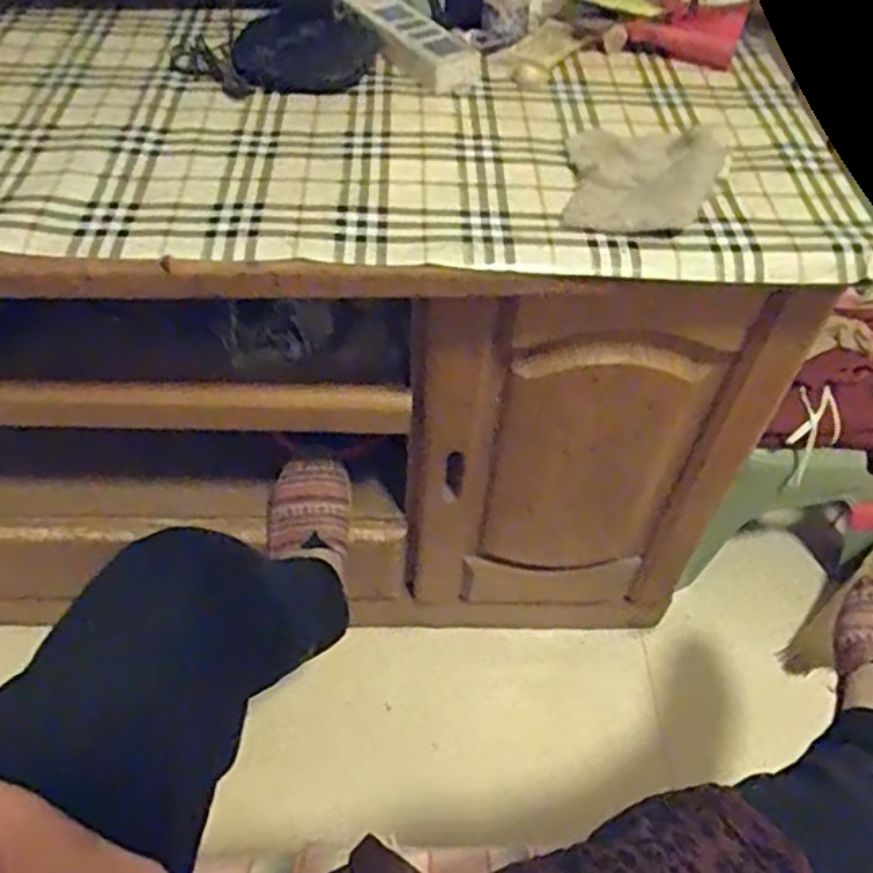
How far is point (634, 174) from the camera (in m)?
0.640
